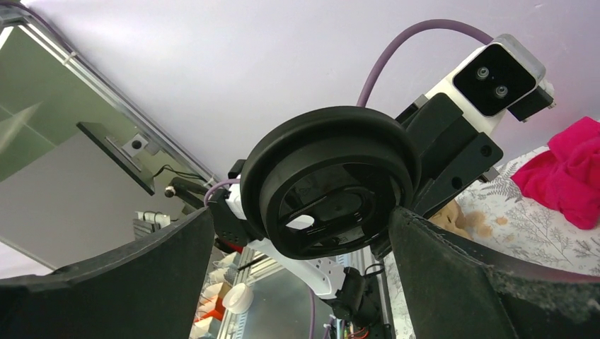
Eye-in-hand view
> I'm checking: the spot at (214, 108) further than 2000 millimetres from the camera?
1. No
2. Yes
1
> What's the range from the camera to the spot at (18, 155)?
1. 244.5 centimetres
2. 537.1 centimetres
1
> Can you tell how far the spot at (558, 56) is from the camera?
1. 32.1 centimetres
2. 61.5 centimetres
2
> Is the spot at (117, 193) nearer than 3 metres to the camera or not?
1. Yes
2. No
1
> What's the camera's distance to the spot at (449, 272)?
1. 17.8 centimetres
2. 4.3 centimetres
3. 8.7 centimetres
3
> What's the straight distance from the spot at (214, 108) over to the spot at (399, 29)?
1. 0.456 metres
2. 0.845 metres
1
